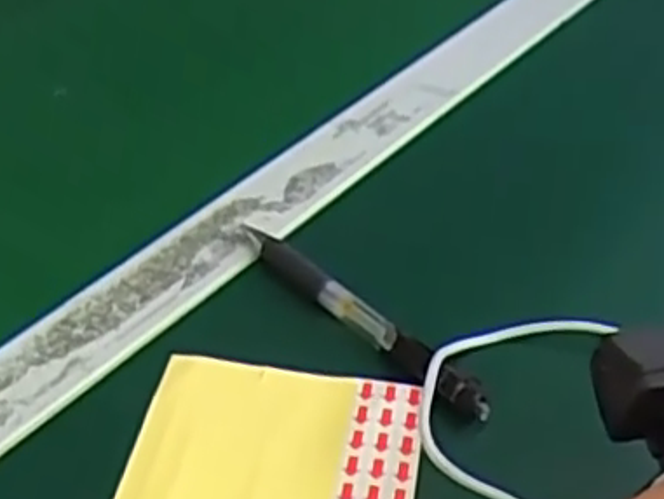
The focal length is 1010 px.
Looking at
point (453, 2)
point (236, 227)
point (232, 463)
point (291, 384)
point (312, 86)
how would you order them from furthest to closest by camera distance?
1. point (312, 86)
2. point (453, 2)
3. point (236, 227)
4. point (291, 384)
5. point (232, 463)

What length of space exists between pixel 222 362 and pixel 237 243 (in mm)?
73

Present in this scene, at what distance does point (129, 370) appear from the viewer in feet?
1.272

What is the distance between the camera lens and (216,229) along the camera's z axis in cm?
45.6

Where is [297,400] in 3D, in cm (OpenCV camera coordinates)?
(-1.3, 5.7, 37.9)

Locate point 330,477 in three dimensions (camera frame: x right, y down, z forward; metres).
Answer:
(-0.001, 0.081, 0.353)

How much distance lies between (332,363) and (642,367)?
13.2cm

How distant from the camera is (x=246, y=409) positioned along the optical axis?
1.213ft

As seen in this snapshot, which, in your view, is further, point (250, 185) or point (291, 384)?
point (250, 185)

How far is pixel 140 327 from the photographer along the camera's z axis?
15.84 inches

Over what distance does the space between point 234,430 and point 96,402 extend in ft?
0.184

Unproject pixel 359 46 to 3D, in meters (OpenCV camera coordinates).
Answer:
(0.030, -0.215, 1.091)

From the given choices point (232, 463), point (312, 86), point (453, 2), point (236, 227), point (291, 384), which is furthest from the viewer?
point (312, 86)

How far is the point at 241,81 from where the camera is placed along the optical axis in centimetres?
119.4

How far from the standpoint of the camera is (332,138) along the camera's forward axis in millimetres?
517

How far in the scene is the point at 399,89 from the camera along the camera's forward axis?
540 mm

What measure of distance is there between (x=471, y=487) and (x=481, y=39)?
351mm

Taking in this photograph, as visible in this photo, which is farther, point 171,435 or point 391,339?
point 391,339

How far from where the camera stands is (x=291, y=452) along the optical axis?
358 millimetres

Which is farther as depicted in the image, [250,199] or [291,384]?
[250,199]

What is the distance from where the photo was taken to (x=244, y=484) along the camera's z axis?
0.341 m

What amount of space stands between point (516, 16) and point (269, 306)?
0.309 meters

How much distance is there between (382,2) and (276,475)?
0.739 m
